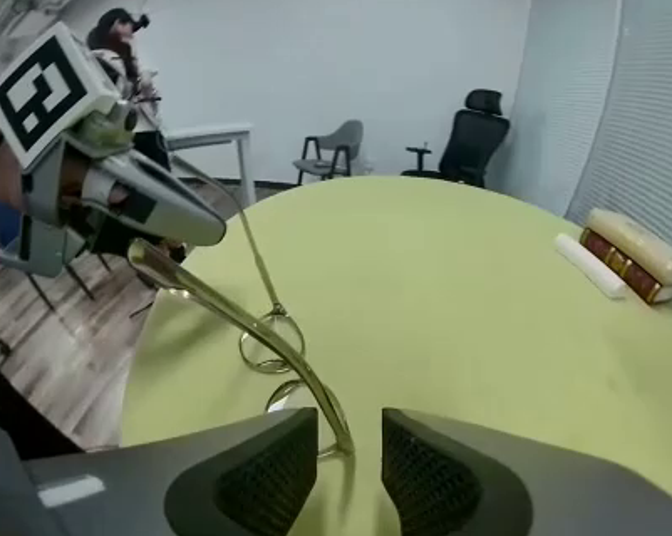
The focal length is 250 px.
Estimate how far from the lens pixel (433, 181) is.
I'd estimate 68.8 centimetres.
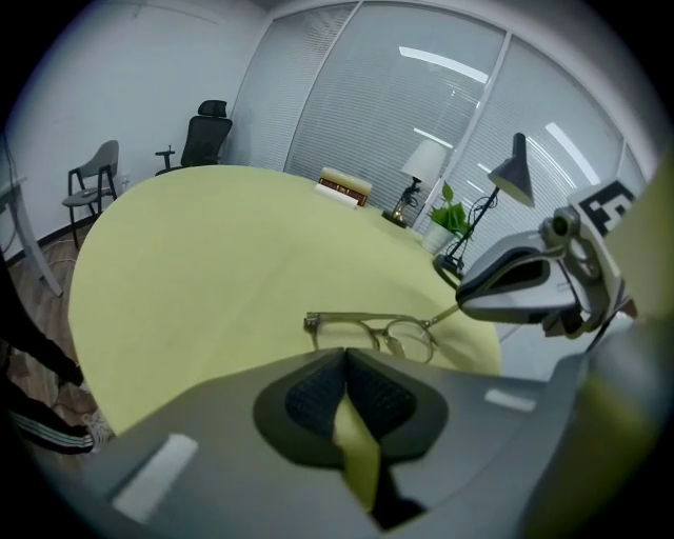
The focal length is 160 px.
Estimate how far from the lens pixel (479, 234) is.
I'd estimate 73.1 centimetres.
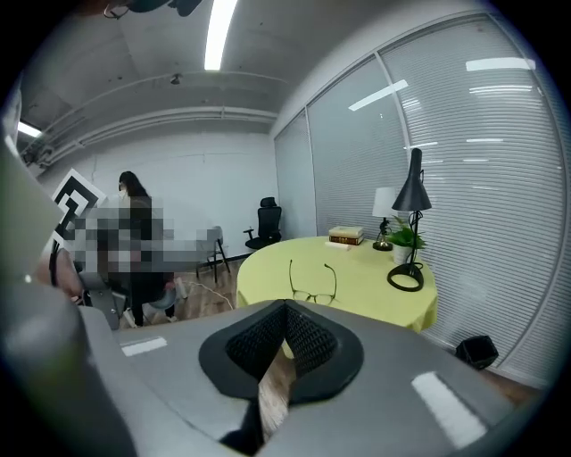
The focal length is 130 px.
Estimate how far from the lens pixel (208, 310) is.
I'd estimate 125.2 centimetres.
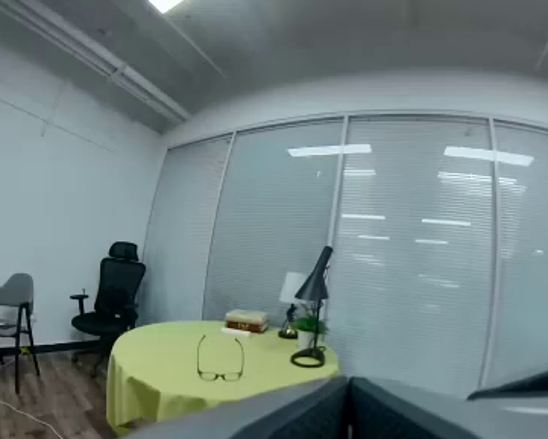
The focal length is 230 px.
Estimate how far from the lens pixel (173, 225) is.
I'd estimate 247.0 centimetres.
